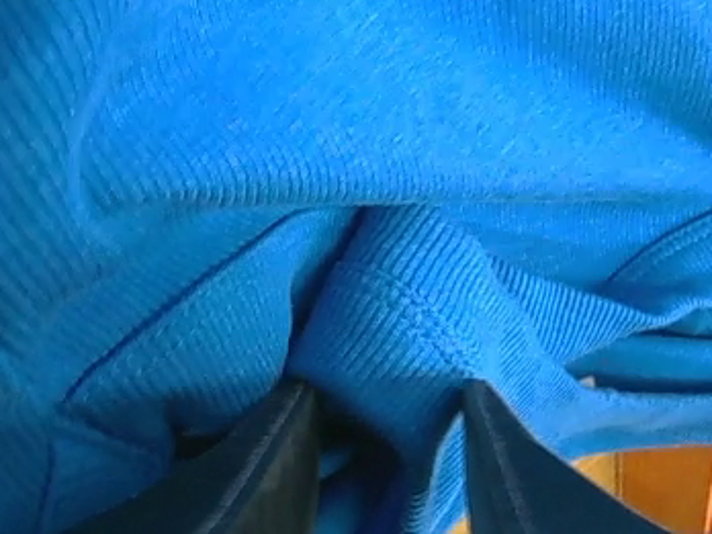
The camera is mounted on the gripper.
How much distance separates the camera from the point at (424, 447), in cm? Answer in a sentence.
The z-distance from the camera to the point at (424, 447) is 14.3 cm.

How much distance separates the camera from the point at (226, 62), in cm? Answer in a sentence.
The z-distance from the camera to the point at (226, 62) is 10.8 cm.

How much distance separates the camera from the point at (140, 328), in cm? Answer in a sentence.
The z-distance from the camera to the point at (140, 328) is 11.4 cm.

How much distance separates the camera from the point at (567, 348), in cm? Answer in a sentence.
The z-distance from the camera to the point at (567, 348) is 18.2 cm.

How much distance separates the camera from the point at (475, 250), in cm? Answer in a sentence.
The z-distance from the camera to the point at (475, 250) is 15.1 cm.

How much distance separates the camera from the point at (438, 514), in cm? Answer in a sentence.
The z-distance from the camera to the point at (438, 514) is 15.6 cm.

